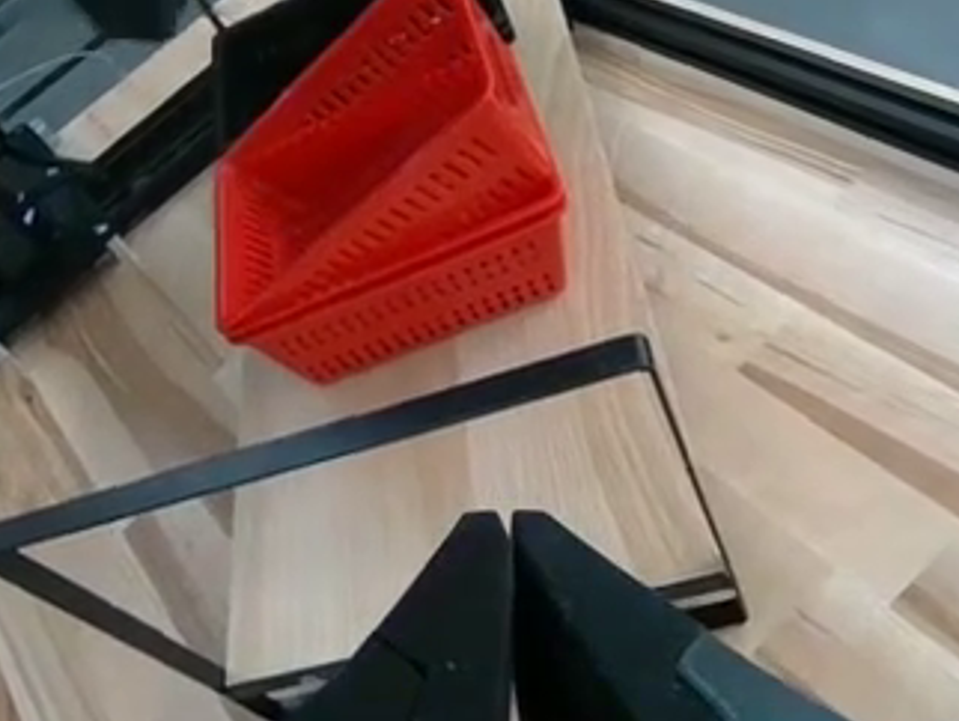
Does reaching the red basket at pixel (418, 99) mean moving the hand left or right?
From what I can see, left.
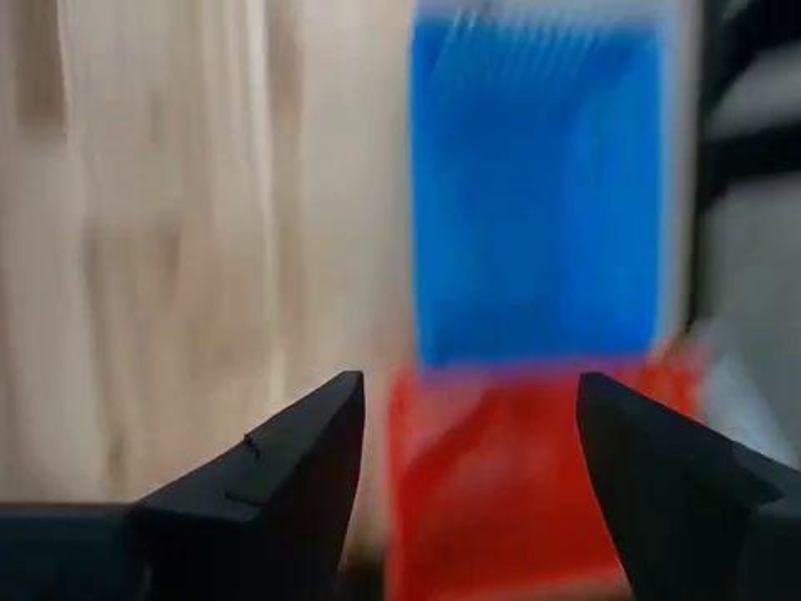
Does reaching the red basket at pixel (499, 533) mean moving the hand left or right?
From what I can see, right.
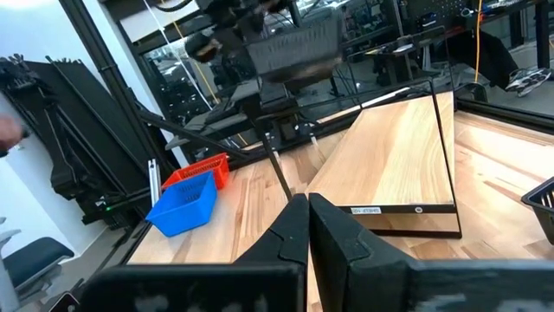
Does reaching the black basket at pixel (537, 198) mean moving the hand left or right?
From what I can see, right.
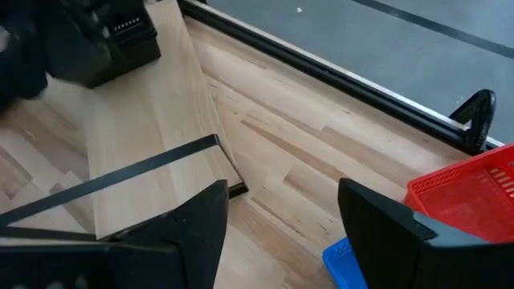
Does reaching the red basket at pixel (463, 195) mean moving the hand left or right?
From what I can see, right.
